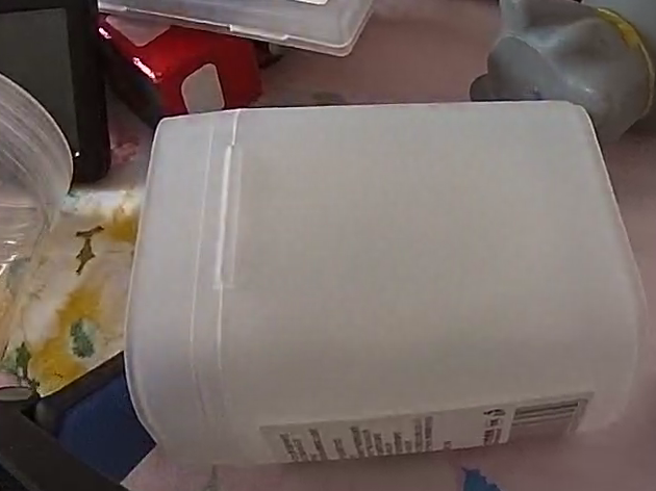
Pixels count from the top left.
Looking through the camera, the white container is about 0.12 metres away.
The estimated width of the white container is 0.08 metres.
